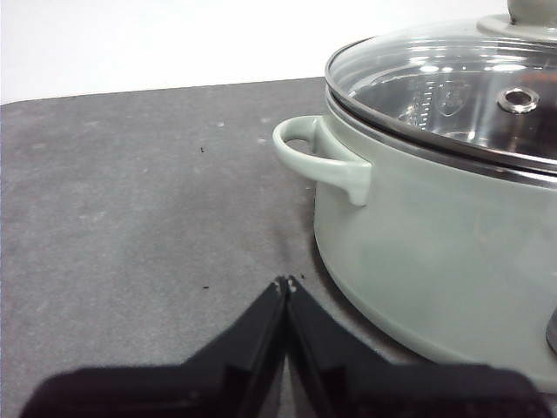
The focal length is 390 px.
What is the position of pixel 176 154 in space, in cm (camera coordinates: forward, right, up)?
(49.2, -13.5, 6.8)

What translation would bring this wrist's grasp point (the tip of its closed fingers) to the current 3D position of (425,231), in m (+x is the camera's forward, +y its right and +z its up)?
(0.056, 0.067, 0.017)

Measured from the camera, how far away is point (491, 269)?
0.179 meters

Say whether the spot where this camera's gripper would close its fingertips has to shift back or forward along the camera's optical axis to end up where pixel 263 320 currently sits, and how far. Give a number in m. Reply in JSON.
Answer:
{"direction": "back", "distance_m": 0.035}

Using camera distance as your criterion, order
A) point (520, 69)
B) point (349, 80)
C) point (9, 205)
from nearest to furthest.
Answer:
point (349, 80)
point (520, 69)
point (9, 205)

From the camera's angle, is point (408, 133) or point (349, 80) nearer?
point (408, 133)

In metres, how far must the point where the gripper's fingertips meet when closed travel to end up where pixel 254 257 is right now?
0.197

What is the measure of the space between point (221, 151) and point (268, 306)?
1.339 ft

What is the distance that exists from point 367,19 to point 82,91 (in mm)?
528

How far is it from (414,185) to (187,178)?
31.1cm

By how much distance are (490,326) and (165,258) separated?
0.242 meters

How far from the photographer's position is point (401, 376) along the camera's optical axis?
0.055 metres

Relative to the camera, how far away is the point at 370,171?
0.647 ft

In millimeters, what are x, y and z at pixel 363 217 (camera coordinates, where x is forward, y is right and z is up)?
(213, 42, -4)

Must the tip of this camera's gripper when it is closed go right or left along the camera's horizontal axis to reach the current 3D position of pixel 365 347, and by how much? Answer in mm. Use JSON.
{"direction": "right", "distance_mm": 17}

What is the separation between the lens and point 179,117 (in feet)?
1.952

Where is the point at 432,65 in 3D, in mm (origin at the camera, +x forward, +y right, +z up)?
(312, 116, 113)

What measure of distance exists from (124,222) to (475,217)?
1.015ft

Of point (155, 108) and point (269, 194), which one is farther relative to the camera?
point (155, 108)

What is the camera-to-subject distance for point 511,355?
198 mm

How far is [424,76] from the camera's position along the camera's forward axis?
0.311m

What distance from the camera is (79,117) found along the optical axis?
60.4 centimetres

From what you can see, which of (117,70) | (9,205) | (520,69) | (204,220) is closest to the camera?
(520,69)

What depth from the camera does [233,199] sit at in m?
0.401

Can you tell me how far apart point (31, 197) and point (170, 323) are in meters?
0.251

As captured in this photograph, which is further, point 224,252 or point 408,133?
point 224,252

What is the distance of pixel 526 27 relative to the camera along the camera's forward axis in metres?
0.293
